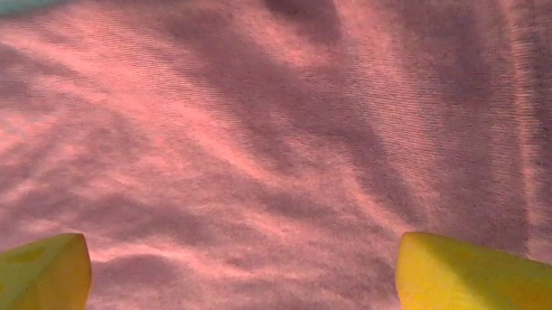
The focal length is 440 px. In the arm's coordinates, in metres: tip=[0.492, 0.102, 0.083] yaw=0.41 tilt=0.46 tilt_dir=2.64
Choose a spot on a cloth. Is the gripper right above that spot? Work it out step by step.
Cloth: at (245, 123)
Going straight down, the gripper lands at: (291, 177)
Error right in the picture ≈ -0.016 m
Error up in the picture ≈ 0.019 m
Picture right, in the arm's axes = (cos(yaw), sin(yaw)) = (cos(0.41), sin(0.41)) = (0.917, 0.399)
Picture up, in the arm's axes = (-sin(yaw), cos(yaw)) = (-0.399, 0.917)
Move = error right · picture right + error up · picture up = -0.016 · (0.917, 0.399) + 0.019 · (-0.399, 0.917) = (-0.022, 0.011) m
Target = tip + move = (0.492, 0.102) + (-0.022, 0.011) = (0.470, 0.113) m
Length of the move = √((-0.022)² + 0.011²) = 0.025 m
Lined up (within 0.02 m)? 0.025 ≥ 0.02, so no
